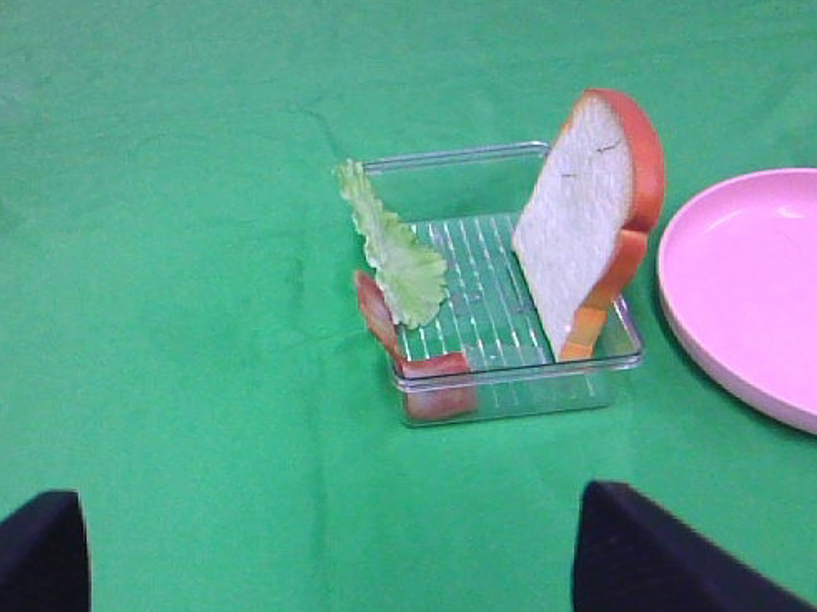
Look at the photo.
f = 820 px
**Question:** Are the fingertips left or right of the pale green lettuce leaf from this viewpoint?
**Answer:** left

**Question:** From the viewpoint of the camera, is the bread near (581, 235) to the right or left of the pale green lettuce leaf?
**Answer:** right

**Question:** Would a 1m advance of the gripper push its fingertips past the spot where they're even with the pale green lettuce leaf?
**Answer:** yes

